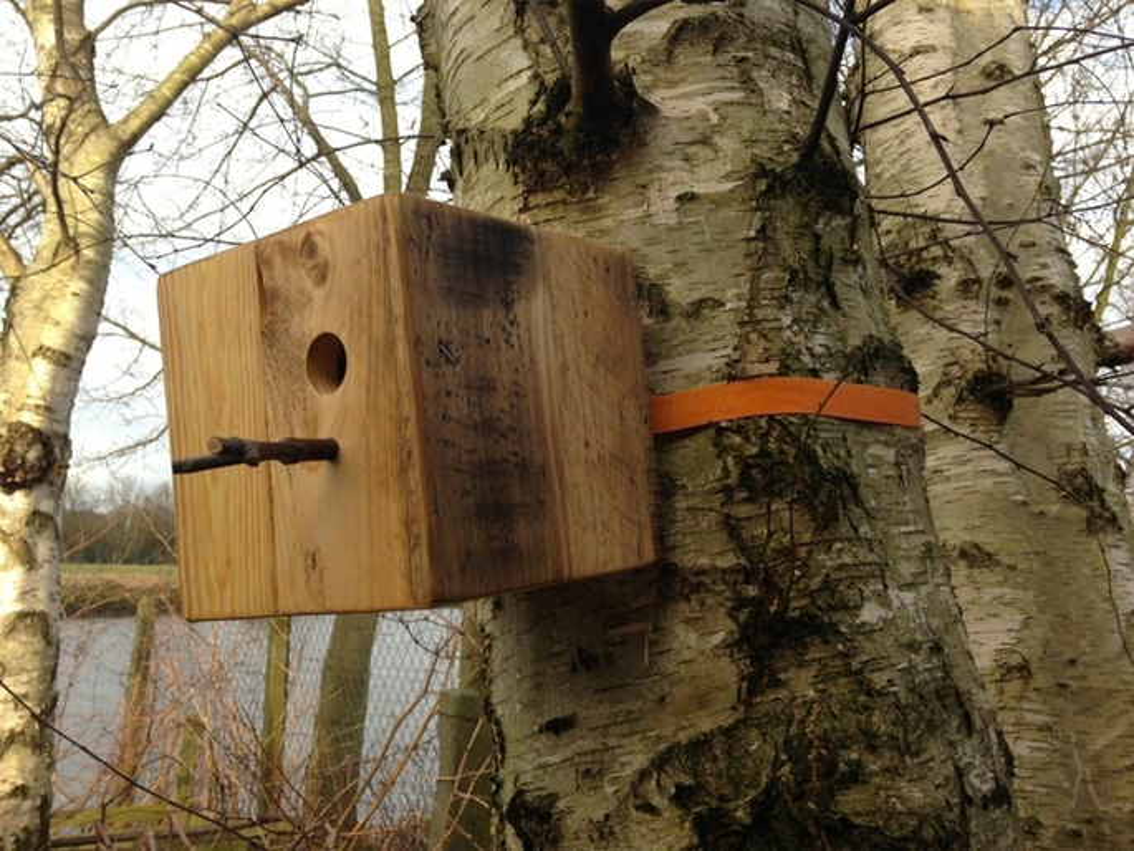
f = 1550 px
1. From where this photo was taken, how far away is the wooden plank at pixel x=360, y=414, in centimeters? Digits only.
78.7
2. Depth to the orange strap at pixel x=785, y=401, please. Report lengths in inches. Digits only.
34.1
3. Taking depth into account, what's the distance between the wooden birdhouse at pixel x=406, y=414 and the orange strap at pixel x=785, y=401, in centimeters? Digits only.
22.5
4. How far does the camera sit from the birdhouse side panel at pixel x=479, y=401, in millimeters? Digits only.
804
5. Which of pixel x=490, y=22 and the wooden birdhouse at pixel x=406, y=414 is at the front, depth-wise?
wooden birdhouse at pixel x=406, y=414
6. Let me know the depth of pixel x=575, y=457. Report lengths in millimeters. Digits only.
852
